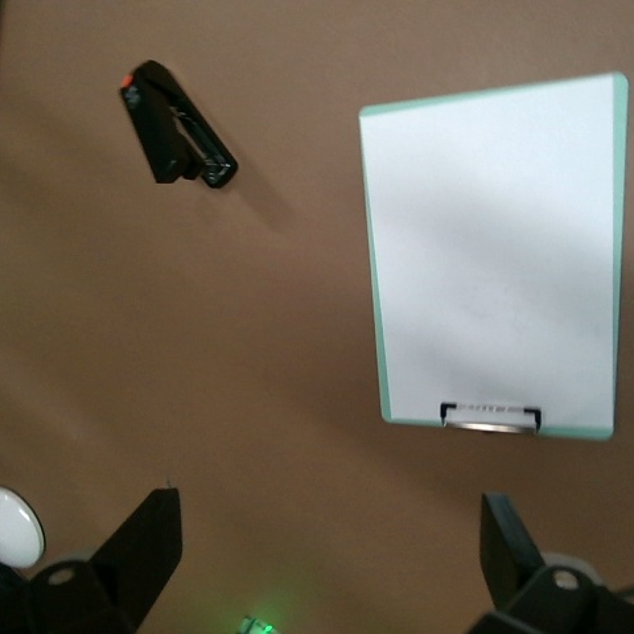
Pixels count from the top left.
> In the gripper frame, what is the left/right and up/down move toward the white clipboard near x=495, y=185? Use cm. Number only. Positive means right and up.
(12.4, 14.3)
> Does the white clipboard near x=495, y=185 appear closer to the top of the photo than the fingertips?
yes
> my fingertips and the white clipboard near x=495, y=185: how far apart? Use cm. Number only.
35.2
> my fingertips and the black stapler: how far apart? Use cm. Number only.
44.6
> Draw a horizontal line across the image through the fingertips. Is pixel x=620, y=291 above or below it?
above
